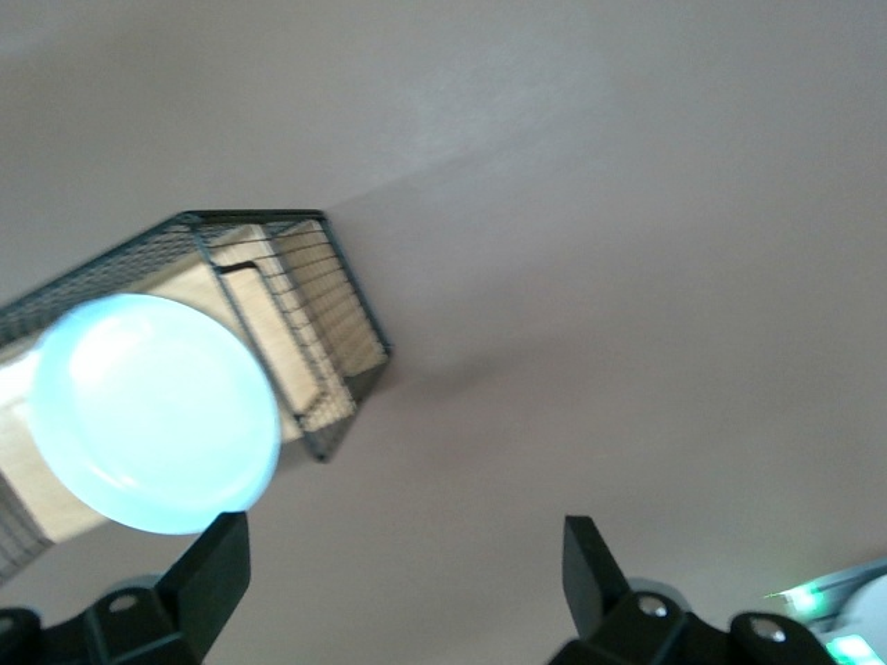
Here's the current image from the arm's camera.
Prompt: Is the plate small enough across to fit a 100 mm opening?
[A] Yes
[B] No
Response: [B]

Prompt: For this image, determine the depth of the plate.
[A] 1570 mm
[B] 399 mm
[C] 791 mm
[D] 3115 mm
Response: [B]

